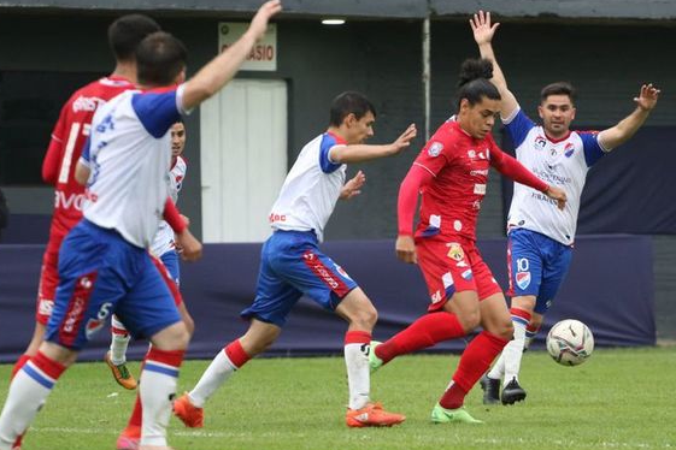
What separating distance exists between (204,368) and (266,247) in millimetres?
11812

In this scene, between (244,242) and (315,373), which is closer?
(315,373)

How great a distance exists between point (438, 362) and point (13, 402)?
19.2 meters

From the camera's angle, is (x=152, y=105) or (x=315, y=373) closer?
(x=152, y=105)

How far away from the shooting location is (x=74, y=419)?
69.5 feet

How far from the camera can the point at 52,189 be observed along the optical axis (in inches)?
1558

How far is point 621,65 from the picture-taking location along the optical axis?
1721 inches

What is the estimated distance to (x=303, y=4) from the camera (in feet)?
125

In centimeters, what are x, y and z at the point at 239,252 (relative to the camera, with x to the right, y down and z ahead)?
(-109, 30, 3503)

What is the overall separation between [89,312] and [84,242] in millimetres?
325

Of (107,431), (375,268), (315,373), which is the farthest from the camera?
(375,268)

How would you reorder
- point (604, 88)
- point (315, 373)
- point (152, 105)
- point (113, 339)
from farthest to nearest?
point (604, 88) > point (315, 373) > point (113, 339) > point (152, 105)

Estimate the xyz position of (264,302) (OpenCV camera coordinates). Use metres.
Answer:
(-0.47, 0.50, 20.34)

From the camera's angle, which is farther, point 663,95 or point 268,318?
point 663,95

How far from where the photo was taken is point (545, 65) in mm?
43276

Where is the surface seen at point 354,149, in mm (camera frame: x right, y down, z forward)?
(102, -454, 19062)

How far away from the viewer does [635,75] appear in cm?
4377

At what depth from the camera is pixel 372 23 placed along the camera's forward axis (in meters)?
41.7

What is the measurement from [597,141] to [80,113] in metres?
9.81

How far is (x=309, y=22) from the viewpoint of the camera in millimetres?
41063

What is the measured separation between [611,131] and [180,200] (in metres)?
17.1

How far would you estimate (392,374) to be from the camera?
30218 millimetres

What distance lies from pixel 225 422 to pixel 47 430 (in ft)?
5.20
